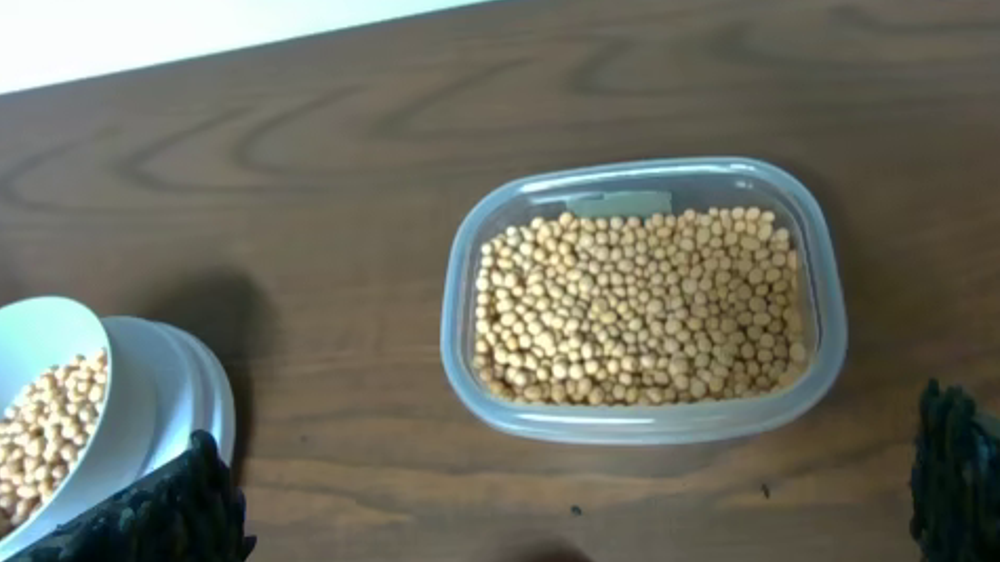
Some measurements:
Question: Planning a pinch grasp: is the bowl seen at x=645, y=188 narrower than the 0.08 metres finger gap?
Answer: no

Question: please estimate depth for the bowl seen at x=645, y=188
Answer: Approximately 0.309 metres.

